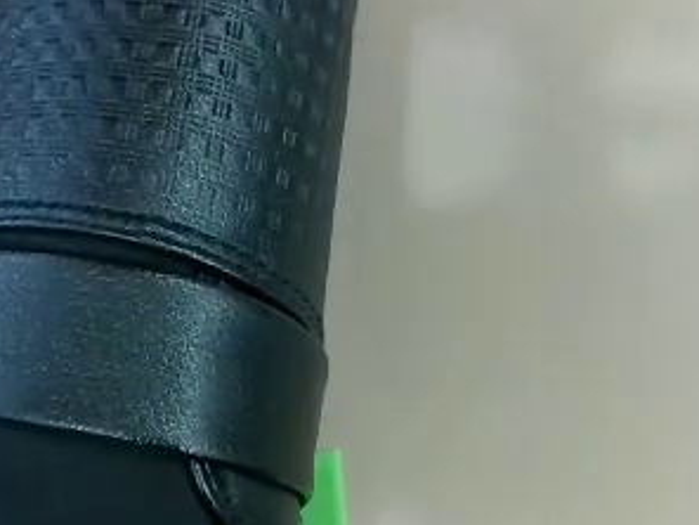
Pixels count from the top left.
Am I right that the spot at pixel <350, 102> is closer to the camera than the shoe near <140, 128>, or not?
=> No
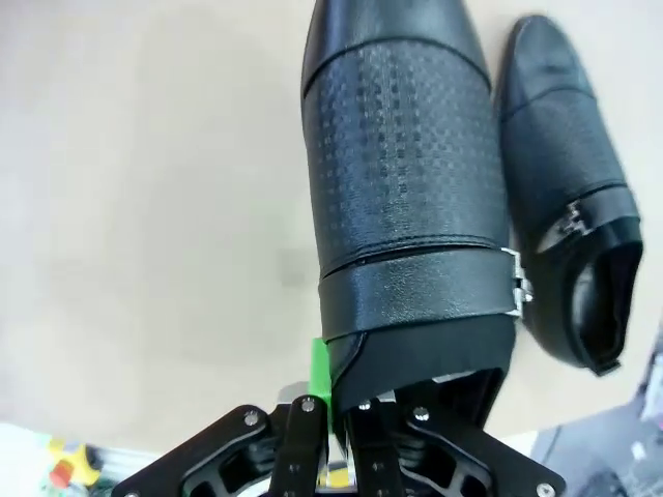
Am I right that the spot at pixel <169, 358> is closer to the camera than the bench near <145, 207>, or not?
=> No
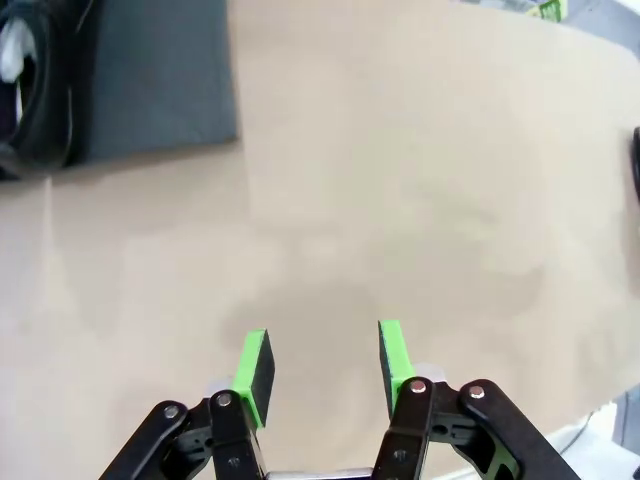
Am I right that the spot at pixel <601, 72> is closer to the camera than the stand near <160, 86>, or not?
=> No
